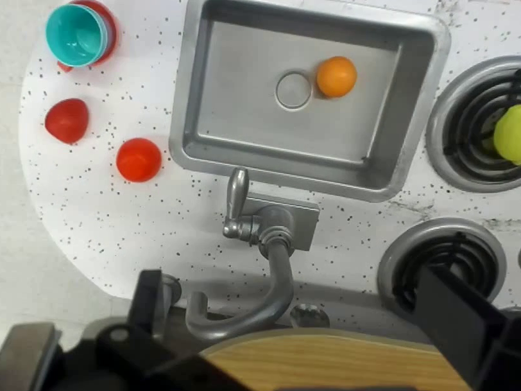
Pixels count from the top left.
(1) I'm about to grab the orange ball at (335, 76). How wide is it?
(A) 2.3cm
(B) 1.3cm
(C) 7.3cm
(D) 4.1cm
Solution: D
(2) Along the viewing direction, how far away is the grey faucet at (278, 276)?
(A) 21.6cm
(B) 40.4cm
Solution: B
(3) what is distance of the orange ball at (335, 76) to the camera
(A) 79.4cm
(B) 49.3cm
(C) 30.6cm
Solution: B
